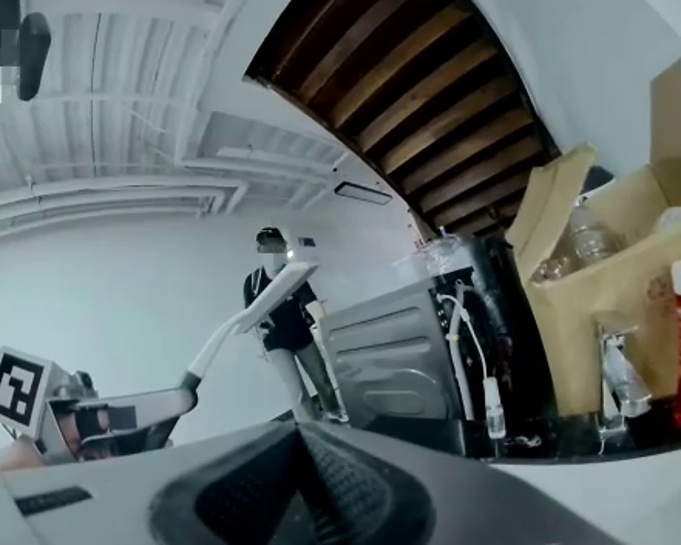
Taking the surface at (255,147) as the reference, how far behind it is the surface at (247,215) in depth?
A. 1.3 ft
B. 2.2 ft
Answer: A
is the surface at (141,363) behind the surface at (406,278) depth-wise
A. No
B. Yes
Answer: B
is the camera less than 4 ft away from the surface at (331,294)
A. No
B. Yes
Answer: A
